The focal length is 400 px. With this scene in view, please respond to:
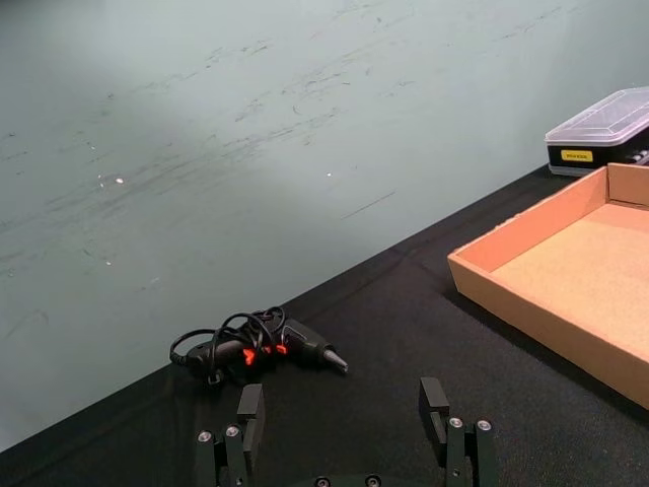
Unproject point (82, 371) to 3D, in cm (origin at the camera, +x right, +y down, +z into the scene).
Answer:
(-42.4, 23.4, 69.0)

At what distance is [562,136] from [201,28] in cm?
52.0

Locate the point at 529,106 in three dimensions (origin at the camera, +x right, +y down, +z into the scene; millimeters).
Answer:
(413, -267, 804)

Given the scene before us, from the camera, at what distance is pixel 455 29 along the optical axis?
2.329 feet

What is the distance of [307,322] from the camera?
412 mm

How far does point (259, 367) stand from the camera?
1.225 ft

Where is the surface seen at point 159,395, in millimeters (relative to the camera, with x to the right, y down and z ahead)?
(-164, 155, 391)

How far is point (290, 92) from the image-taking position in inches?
25.91

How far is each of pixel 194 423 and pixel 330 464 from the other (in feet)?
0.47

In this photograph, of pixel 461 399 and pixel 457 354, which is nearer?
pixel 461 399

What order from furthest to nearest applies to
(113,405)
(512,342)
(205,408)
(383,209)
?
(383,209) → (113,405) → (205,408) → (512,342)

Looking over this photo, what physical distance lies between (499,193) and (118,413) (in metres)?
0.50

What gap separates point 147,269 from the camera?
2.206ft

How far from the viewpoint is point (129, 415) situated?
0.38m

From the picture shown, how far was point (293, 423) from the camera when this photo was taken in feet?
0.99

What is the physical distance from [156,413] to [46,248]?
0.40 metres

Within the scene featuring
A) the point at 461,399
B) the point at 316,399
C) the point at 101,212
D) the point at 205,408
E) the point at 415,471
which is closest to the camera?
the point at 415,471

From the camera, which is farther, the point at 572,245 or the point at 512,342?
the point at 572,245

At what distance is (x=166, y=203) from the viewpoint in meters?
0.65

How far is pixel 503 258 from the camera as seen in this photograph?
37.2 cm

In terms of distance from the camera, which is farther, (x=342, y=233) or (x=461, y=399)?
(x=342, y=233)

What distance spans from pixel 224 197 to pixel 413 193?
1.179ft
